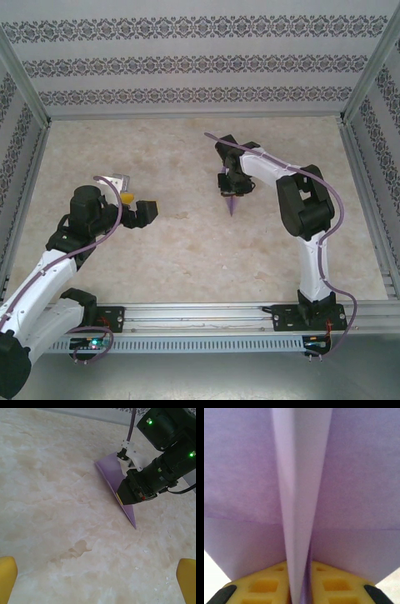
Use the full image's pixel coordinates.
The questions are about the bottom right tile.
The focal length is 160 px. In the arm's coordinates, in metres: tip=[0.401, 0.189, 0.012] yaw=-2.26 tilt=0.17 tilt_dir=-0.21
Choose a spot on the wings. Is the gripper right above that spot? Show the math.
Wings: pixel (365, 469)
Where the gripper would land: (300, 568)
Gap right in the image ≈ 0.025 m
Gap up in the image ≈ 0.057 m
Image right, in the arm's axes = (cos(yaw), sin(yaw)) = (cos(-2.26), sin(-2.26)) = (-0.636, -0.772)
Image up, in the arm's axes = (-sin(yaw), cos(yaw)) = (0.772, -0.636)
Move = gap right · image right + gap up · image up = 0.025 · (-0.636, -0.772) + 0.057 · (0.772, -0.636) = (0.028, -0.056) m
Target = tip + move = (0.401, 0.189) + (0.028, -0.056) = (0.429, 0.133) m
Length of the move = √(0.028² + (-0.056)²) = 0.063 m
Lined up (within 0.02 m)? 0.063 ≥ 0.02, so no
